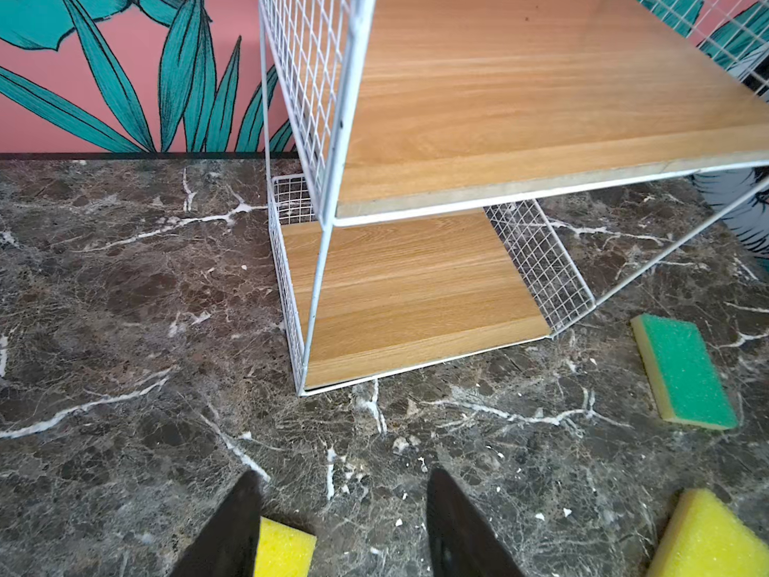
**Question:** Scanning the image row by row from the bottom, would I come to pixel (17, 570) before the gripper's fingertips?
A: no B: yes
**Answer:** B

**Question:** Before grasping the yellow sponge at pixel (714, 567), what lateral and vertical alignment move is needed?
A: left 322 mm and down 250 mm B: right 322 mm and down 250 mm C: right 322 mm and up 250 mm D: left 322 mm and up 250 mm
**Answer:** B

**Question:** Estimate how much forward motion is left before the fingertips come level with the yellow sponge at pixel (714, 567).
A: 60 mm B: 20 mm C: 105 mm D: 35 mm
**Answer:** C

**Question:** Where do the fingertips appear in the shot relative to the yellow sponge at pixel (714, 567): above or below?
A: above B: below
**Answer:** A

